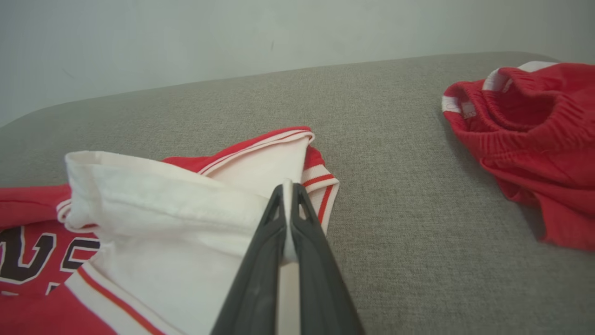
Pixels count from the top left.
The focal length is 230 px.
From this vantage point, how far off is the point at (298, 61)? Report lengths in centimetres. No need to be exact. 49 centimetres.
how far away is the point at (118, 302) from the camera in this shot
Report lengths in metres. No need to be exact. 0.13 metres.
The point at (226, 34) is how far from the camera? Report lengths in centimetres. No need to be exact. 47 centimetres.
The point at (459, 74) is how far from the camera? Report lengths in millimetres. 256 millimetres.
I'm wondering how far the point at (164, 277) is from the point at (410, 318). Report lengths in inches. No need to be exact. 5 inches.
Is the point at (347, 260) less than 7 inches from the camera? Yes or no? Yes.
